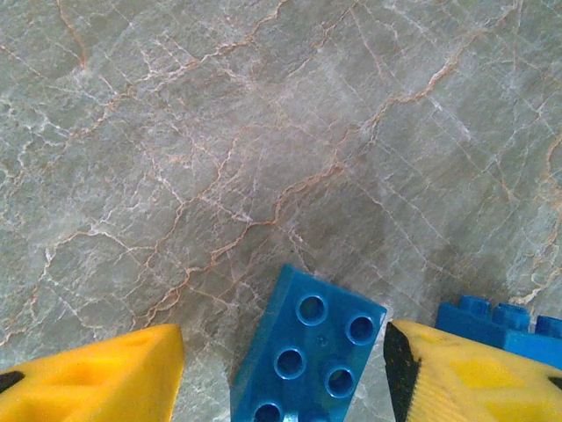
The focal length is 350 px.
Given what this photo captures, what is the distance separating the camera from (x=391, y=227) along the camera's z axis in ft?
0.413

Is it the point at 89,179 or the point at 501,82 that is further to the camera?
the point at 501,82

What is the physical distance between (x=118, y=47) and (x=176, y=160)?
1.64 inches

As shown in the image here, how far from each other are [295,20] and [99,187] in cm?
8.8

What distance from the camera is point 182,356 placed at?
0.318 ft

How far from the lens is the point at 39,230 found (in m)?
0.109

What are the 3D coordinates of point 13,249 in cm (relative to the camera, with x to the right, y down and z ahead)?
(-8.3, 1.2, 10.8)

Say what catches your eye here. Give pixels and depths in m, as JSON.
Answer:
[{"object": "blue brick", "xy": [309, 355], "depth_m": 0.098}]

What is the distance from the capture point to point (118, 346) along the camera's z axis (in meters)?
0.077

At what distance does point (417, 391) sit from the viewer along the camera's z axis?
0.071m

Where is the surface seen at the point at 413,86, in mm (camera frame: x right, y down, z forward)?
(51, -47, 128)

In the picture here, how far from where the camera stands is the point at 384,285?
0.125m

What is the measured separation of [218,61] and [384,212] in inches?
3.10

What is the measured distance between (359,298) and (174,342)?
5.3 centimetres

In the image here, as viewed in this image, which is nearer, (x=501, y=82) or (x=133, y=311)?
(x=133, y=311)

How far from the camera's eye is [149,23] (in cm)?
11.5

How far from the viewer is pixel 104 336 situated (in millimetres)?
111
